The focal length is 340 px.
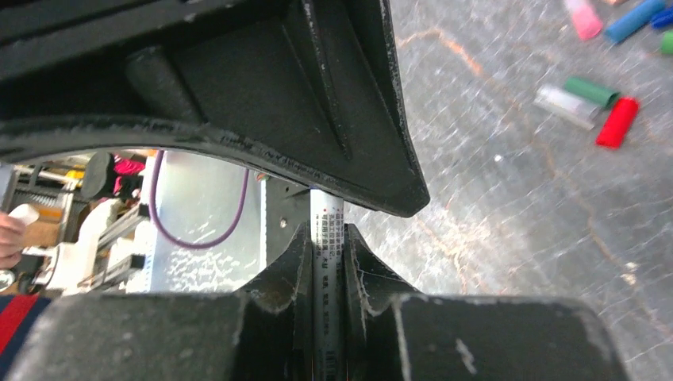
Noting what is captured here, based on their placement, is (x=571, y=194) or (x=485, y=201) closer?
(x=571, y=194)

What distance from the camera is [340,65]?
99 millimetres

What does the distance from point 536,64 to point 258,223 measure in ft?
1.131

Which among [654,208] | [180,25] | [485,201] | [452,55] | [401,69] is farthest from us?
[401,69]

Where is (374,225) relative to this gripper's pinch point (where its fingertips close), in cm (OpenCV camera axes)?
(3.9, 1.6, 17.8)

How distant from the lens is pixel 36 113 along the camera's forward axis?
0.060 meters

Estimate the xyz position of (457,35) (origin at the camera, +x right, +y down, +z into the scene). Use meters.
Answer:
(0.114, -0.145, 0.316)

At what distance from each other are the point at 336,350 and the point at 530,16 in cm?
29.8

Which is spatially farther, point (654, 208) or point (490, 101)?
point (490, 101)

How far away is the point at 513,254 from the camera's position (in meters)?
0.240

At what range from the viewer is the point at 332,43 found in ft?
0.317

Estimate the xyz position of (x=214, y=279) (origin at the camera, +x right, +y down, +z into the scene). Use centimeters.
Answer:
(-17.1, 12.5, 48.8)

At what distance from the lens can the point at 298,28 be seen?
0.088 metres

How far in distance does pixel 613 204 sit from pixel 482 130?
0.339ft

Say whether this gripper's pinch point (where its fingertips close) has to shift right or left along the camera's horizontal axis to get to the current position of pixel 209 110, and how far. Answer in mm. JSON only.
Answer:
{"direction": "left", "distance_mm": 28}

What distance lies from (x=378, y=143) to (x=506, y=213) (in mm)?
181

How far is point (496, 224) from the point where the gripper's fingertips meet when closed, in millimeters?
159

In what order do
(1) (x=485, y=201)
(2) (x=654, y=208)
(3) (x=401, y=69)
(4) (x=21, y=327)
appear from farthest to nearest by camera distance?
(4) (x=21, y=327) → (3) (x=401, y=69) → (1) (x=485, y=201) → (2) (x=654, y=208)

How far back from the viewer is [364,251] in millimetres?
109

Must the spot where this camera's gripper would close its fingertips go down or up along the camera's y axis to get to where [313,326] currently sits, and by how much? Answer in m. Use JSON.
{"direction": "down", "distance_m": 0.025}

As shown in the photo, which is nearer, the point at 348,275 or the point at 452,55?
the point at 348,275

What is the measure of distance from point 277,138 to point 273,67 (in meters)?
0.018

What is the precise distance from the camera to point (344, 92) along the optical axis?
10.1cm

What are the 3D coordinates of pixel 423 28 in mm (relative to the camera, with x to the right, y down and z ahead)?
(90, -165, 345)

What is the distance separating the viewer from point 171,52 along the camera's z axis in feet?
0.239

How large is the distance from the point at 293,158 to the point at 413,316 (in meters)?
0.068

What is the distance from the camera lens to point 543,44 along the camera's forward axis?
261 millimetres
